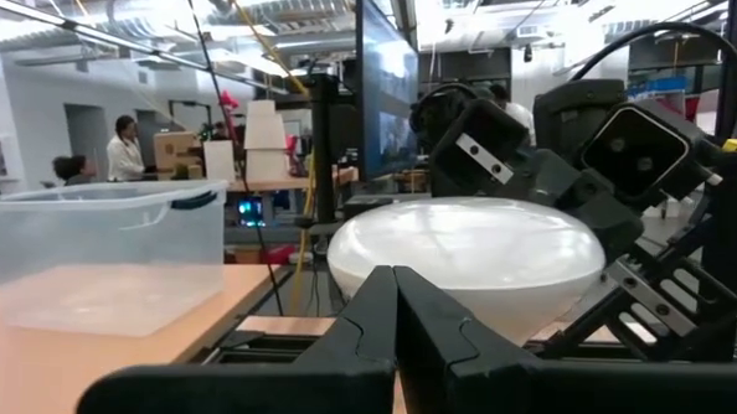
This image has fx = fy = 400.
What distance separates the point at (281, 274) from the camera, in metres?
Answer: around 1.084 metres
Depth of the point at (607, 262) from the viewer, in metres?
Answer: around 0.257 metres
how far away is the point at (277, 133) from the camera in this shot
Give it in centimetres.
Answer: around 227.4 centimetres
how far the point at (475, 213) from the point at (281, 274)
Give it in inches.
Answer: around 38.1 inches
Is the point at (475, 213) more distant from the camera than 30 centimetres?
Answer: no
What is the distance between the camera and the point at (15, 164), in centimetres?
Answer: around 487.1 centimetres
